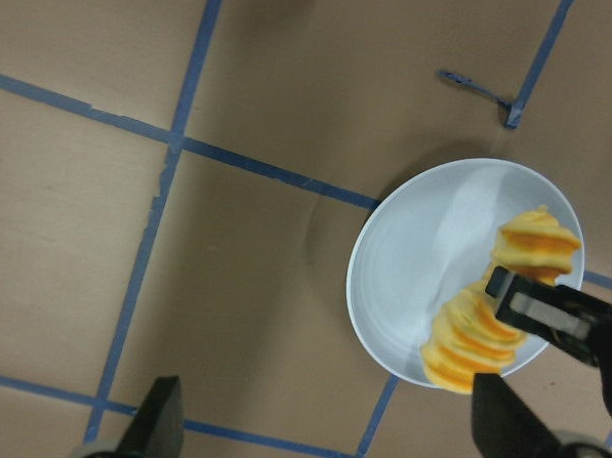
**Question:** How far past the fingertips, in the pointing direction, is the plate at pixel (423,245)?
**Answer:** 10.3 in

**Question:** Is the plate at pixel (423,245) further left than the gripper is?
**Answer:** No

